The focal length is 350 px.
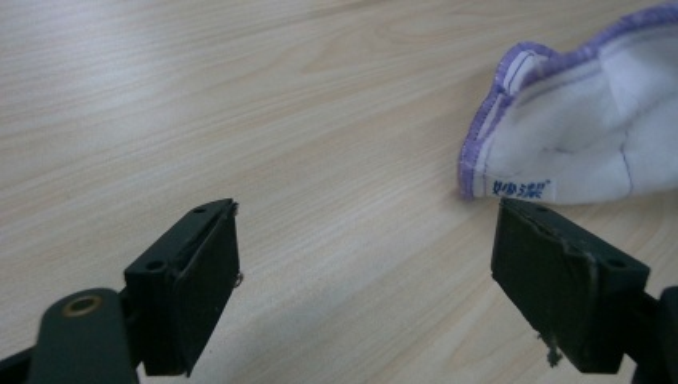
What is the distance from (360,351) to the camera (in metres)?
0.126

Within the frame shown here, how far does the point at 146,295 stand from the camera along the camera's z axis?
63 millimetres

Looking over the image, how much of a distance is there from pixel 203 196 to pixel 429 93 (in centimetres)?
15.3

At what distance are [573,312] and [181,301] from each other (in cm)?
7.5

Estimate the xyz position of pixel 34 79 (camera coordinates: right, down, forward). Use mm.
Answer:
(-156, -57, 176)

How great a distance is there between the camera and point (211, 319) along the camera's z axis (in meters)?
0.079

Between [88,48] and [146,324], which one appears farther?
[88,48]

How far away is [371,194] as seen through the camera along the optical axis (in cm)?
16.9

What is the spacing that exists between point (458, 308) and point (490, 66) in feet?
0.621

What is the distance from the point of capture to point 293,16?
0.829 feet

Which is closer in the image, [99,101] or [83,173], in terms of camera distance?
[83,173]

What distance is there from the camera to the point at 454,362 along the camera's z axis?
0.129 metres

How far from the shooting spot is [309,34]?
24.2cm

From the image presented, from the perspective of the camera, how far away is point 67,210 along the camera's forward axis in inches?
5.45

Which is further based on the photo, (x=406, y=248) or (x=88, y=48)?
(x=88, y=48)

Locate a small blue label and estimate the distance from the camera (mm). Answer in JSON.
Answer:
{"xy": [522, 189], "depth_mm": 167}

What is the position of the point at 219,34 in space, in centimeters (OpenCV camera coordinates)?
(-7.7, -10.3, 22.5)

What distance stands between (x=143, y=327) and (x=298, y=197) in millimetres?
101
